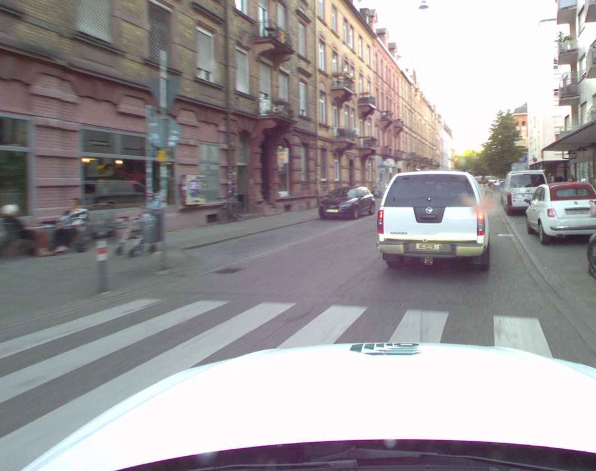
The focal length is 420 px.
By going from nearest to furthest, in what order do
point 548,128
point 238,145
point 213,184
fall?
point 213,184
point 238,145
point 548,128

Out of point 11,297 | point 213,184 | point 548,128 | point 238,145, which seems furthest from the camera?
point 548,128

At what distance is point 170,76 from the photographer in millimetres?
8329

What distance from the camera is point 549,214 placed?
905 cm

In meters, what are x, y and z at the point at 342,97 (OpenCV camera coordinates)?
(3.16, -9.48, 28.34)

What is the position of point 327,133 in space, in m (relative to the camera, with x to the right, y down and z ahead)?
(2.05, -6.72, 27.67)

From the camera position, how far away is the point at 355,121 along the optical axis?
33417 millimetres

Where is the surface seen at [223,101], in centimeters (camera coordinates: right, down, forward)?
(-288, -537, 1739)

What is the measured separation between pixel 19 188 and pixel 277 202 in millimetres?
11741

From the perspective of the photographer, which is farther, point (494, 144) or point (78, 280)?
point (494, 144)

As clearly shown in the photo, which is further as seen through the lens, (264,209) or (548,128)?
(548,128)

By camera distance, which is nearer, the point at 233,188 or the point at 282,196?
the point at 233,188

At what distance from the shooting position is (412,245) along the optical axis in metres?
6.54

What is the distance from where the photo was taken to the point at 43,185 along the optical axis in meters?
11.1

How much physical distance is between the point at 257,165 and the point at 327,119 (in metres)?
10.0

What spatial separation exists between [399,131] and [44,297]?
149 feet

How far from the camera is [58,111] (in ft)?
36.8

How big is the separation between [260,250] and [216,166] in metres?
7.38

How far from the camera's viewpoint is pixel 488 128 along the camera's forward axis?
59.8m

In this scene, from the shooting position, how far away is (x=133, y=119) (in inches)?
532

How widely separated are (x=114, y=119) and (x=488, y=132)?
6094 cm

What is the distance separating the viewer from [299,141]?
23.9m

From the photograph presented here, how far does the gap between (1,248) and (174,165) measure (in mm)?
5892
